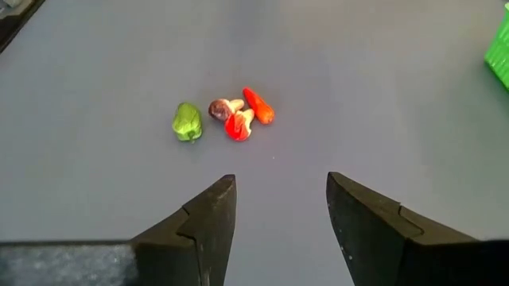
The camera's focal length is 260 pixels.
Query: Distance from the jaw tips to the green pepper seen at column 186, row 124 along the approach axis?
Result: Around 13 centimetres forward.
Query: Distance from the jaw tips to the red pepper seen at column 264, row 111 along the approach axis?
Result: Around 15 centimetres forward.
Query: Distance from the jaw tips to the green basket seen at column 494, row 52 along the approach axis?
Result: Around 20 centimetres forward.
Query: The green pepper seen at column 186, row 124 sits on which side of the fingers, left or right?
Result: left
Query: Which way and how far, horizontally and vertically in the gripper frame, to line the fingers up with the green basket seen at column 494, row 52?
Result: You'd move 25 centimetres right and 5 centimetres up.
